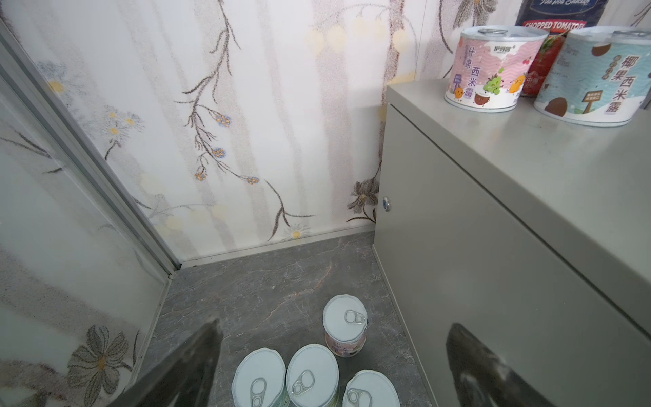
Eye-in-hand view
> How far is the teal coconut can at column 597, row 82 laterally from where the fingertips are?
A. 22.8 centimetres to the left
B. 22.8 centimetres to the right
B
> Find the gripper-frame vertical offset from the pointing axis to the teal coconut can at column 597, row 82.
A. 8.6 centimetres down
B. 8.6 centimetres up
B
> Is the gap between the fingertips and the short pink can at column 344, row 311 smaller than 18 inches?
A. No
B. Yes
B
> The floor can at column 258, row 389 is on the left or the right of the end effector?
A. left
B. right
A
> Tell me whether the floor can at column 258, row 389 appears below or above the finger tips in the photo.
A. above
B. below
B
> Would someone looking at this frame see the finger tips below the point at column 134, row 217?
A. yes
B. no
A
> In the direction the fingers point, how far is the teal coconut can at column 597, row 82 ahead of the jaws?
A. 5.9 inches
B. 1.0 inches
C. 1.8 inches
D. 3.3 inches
A
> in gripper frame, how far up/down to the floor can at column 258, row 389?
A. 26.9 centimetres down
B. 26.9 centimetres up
A
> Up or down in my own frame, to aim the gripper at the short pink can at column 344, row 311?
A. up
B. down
B
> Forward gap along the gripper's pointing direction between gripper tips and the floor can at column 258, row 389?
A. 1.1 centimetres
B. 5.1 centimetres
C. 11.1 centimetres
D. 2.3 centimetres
C
